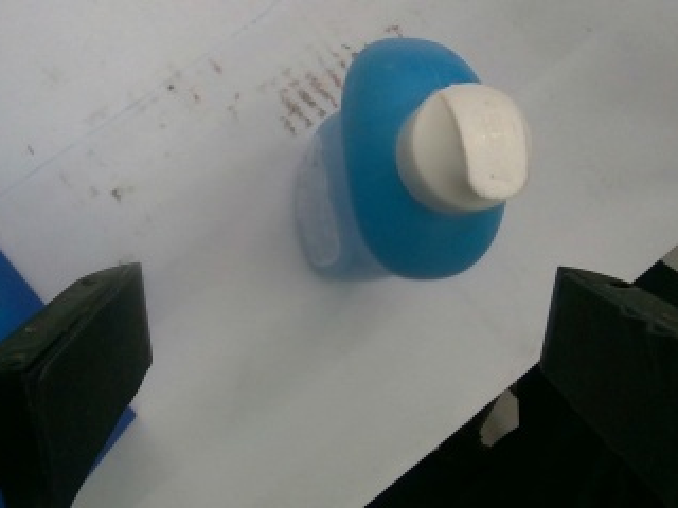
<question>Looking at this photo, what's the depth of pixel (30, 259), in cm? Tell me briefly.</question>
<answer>From the lens, pixel (30, 259) is about 26.5 cm away.</answer>
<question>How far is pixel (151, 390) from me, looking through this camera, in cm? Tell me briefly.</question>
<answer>The z-distance from the camera to pixel (151, 390) is 27.8 cm.</answer>
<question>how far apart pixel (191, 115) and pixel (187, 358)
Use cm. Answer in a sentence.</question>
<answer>The vector from pixel (191, 115) to pixel (187, 358) has a length of 15.5 cm.</answer>
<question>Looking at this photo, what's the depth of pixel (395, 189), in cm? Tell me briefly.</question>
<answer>The depth at pixel (395, 189) is 13.2 cm.</answer>
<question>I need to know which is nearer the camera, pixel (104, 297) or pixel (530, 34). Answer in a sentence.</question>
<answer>In the comparison between pixel (104, 297) and pixel (530, 34), the closer to the camera is pixel (104, 297).</answer>
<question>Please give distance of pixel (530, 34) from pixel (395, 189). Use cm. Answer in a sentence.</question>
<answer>A straight line from pixel (530, 34) to pixel (395, 189) would be 27.4 cm long.</answer>
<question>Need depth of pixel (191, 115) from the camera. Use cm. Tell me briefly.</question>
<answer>Pixel (191, 115) sits 28.6 cm from the camera.</answer>
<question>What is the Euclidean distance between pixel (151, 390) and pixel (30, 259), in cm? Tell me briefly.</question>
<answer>The 3D distance between pixel (151, 390) and pixel (30, 259) comes to 11.0 cm.</answer>
